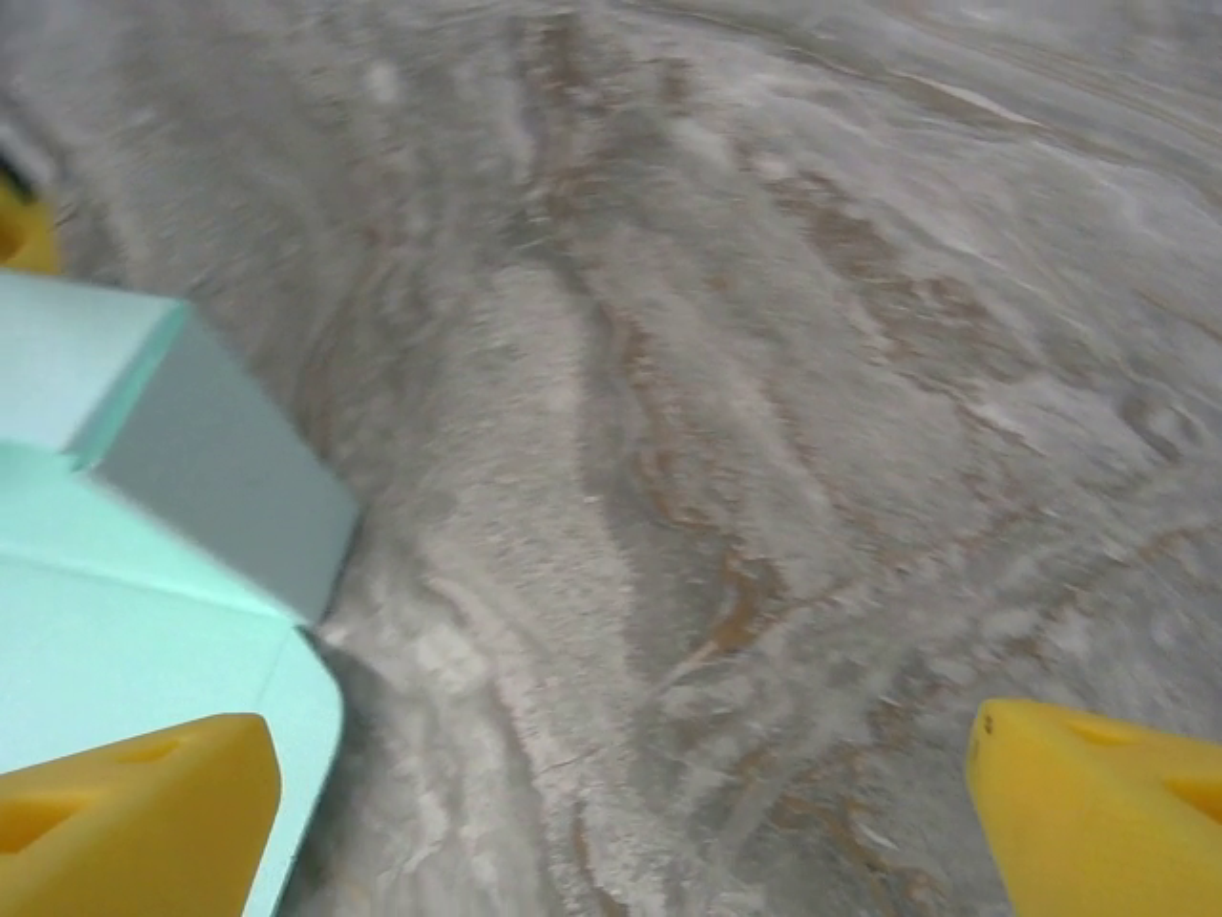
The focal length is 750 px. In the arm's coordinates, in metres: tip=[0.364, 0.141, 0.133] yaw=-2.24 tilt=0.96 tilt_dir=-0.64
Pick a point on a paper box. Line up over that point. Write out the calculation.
Paper box: pixel (115, 574)
Where the gripper would land: (643, 815)
Offset right in the image: about -0.164 m
Offset up in the image: about 0.070 m
Image right, in the arm's axes = (cos(yaw), sin(yaw)) = (cos(-2.24), sin(-2.24)) = (-0.620, -0.784)
Image up, in the arm's axes = (-sin(yaw), cos(yaw)) = (0.784, -0.620)
Move = offset right * image right + offset up * image up = -0.164 * (-0.620, -0.784) + 0.070 * (0.784, -0.620) = (0.157, 0.085) m
Target = tip + move = (0.364, 0.141) + (0.157, 0.085) = (0.521, 0.226) m
Distance to move = sqrt(0.157^2 + 0.085^2) = 0.179 m
Lined up before moving (within 0.02 m)? 0.179 >= 0.02, so no
